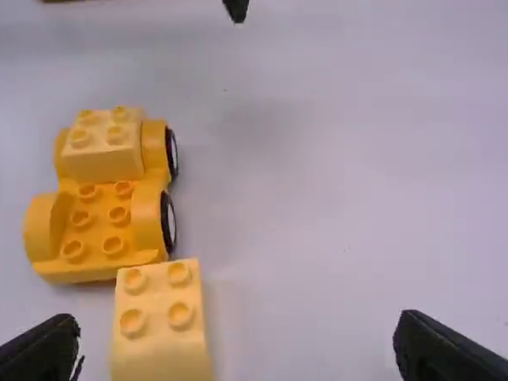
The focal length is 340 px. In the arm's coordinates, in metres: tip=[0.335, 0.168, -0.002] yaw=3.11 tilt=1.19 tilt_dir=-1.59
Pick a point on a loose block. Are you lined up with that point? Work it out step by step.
Loose block: pixel (163, 349)
Where the gripper would land if lowered vertically: (241, 373)
Error right in the image ≈ -0.026 m
Error up in the image ≈ 0.002 m
Image right, in the arm's axes = (cos(yaw), sin(yaw)) = (cos(3.11), sin(3.11)) = (-1.000, 0.032)
Image up, in the arm's axes = (-sin(yaw), cos(yaw)) = (-0.032, -1.000)
Move = error right · image right + error up · image up = -0.026 · (-1.000, 0.032) + 0.002 · (-0.032, -1.000) = (0.026, -0.003) m
New position = tip + move = (0.335, 0.168) + (0.026, -0.003) = (0.361, 0.165) m
Distance to move = √(0.026² + (-0.003)²) = 0.026 m
Lined up (within 0.02 m)? 0.026 ≥ 0.02, so no
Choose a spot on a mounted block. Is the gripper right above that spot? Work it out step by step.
Mounted block: pixel (103, 155)
Where the gripper would land if lowered vertically: (241, 373)
Error right in the image ≈ -0.062 m
Error up in the image ≈ 0.082 m
Image right, in the arm's axes = (cos(yaw), sin(yaw)) = (cos(3.11), sin(3.11)) = (-1.000, 0.032)
Image up, in the arm's axes = (-sin(yaw), cos(yaw)) = (-0.032, -1.000)
Move = error right · image right + error up · image up = -0.062 · (-1.000, 0.032) + 0.082 · (-0.032, -1.000) = (0.059, -0.084) m
New position = tip + move = (0.335, 0.168) + (0.059, -0.084) = (0.394, 0.084) m
Distance to move = √(0.059² + (-0.084)²) = 0.103 m
Lined up (within 0.02 m)? 0.103 ≥ 0.02, so no
